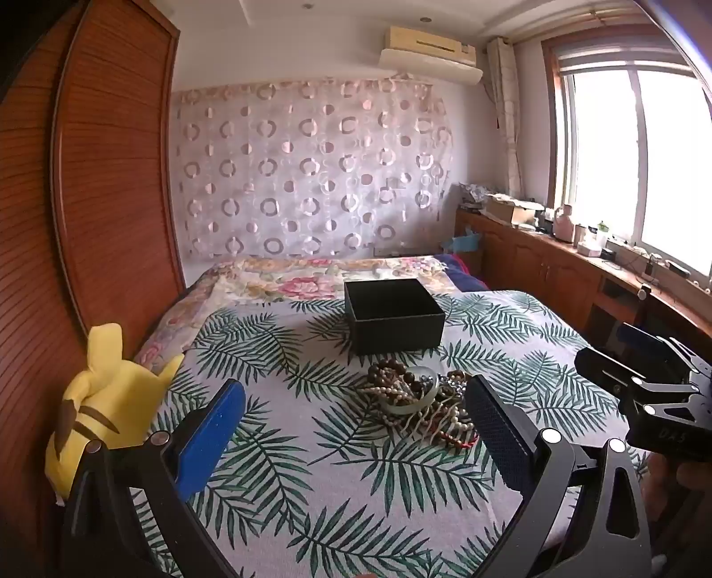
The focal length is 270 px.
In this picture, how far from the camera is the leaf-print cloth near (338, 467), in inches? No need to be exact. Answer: 9 in
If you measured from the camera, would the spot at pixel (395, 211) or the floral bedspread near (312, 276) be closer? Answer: the floral bedspread near (312, 276)
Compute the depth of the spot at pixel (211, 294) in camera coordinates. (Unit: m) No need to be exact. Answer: 1.07 m
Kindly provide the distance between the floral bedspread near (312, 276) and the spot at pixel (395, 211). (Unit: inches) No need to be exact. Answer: 46 in
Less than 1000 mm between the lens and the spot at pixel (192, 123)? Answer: no
